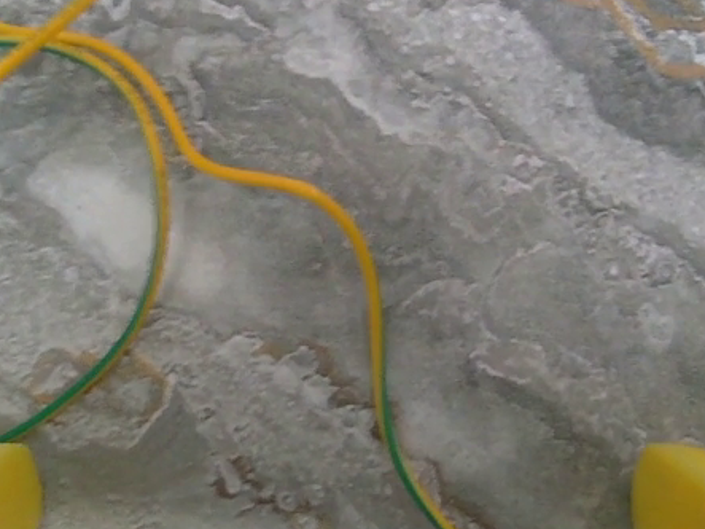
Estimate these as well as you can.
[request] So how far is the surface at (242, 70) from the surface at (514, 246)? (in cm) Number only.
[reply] 4.9
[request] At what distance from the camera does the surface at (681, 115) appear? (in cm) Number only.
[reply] 9.4
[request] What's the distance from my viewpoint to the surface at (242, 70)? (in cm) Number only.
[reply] 9.3
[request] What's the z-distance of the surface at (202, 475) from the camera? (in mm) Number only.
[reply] 95
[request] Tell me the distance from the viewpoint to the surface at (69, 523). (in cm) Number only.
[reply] 9.5
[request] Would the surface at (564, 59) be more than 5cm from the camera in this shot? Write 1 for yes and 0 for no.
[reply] 1
